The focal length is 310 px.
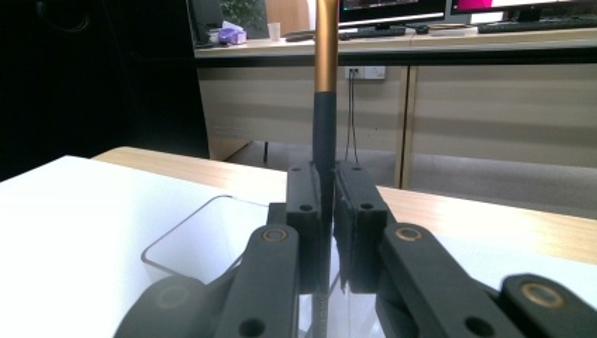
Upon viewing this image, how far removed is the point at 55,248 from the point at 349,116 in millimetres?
1273

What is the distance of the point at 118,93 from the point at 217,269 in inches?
63.85

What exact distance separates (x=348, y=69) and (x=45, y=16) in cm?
126.7

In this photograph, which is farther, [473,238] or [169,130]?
[169,130]

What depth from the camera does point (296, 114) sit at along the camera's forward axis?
157.3cm

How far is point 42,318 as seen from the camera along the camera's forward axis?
0.780 feet

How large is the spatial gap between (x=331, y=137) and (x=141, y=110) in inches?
64.61

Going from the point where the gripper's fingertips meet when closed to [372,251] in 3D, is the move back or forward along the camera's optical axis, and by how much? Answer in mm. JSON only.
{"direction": "back", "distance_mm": 35}

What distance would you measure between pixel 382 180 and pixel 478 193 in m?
0.44

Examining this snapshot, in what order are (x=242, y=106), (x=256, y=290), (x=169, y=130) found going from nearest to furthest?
1. (x=256, y=290)
2. (x=169, y=130)
3. (x=242, y=106)

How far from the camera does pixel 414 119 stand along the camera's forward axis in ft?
4.38

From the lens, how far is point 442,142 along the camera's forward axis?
1.33 m

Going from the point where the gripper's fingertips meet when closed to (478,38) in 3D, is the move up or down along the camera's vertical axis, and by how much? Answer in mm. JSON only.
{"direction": "up", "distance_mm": 451}

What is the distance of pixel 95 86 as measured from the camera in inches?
56.04

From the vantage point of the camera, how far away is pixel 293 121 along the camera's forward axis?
1597 millimetres

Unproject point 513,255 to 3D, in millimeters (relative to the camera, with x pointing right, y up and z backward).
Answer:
(182, -74, -256)

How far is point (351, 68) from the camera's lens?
132.1 cm

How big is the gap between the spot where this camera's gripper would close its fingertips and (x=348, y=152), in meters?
1.43

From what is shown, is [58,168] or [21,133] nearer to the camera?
[58,168]

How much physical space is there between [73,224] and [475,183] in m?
1.60

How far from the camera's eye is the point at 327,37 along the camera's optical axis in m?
0.08

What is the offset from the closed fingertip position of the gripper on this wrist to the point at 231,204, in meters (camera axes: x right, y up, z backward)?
(-0.048, -0.015, -0.069)

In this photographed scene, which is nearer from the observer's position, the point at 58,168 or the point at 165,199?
the point at 165,199

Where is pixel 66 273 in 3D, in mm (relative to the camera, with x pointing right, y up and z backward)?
(-213, -98, -281)

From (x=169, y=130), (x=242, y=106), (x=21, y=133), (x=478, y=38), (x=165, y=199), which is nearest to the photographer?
(x=165, y=199)

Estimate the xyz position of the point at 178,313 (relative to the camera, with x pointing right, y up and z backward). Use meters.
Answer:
(-0.020, -0.024, -0.050)

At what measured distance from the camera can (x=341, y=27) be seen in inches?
64.37
